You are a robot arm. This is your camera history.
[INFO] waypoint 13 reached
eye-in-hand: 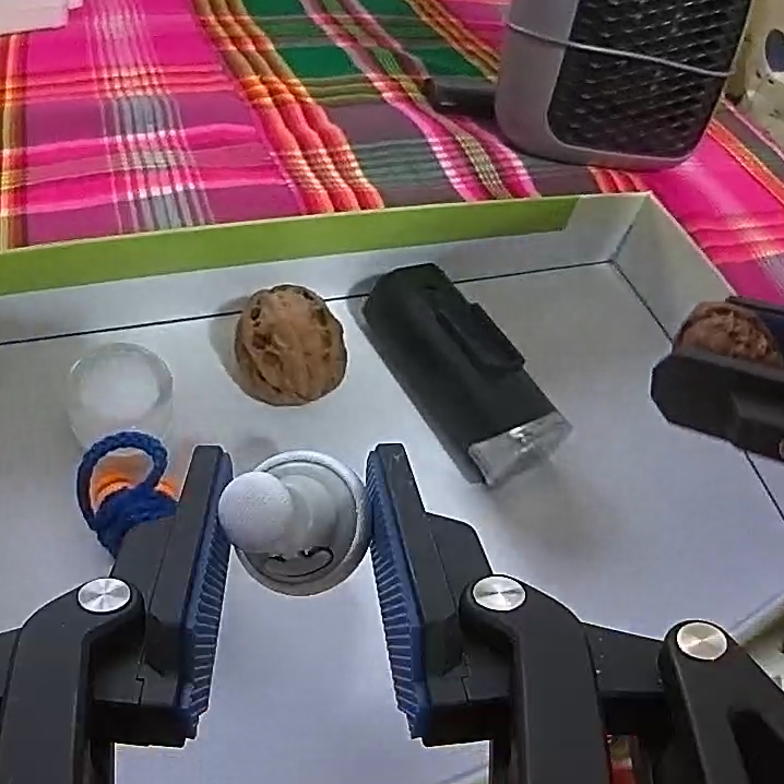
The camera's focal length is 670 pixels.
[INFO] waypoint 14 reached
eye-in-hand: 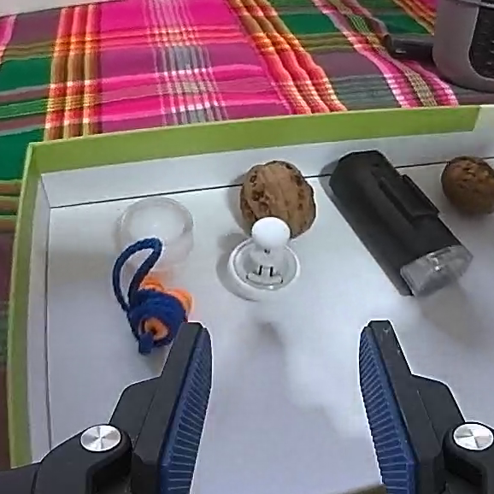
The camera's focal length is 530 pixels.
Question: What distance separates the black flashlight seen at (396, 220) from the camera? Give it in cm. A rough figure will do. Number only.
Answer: 20

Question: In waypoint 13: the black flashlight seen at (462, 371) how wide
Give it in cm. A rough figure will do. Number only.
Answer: 3

